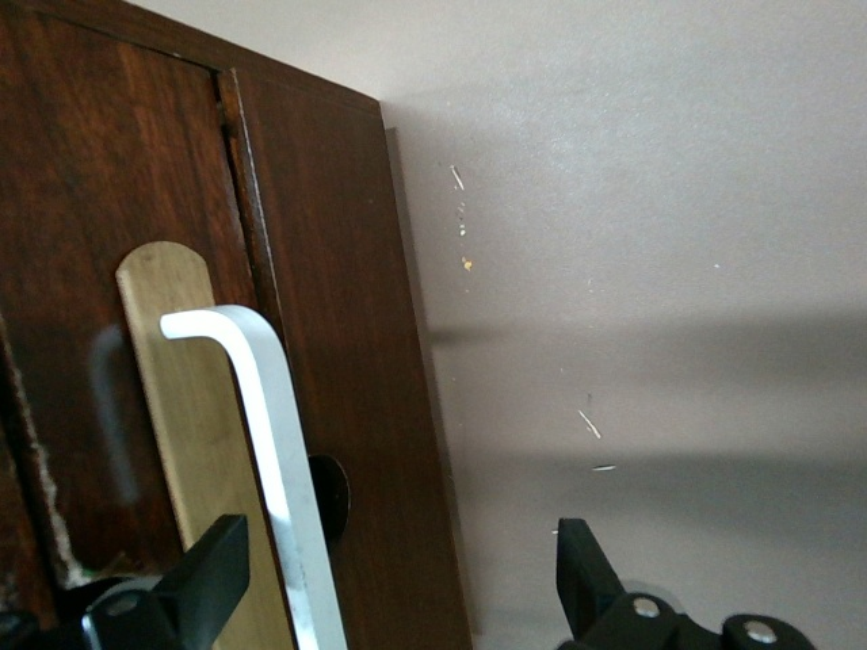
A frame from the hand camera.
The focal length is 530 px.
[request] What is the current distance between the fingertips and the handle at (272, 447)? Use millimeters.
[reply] 50
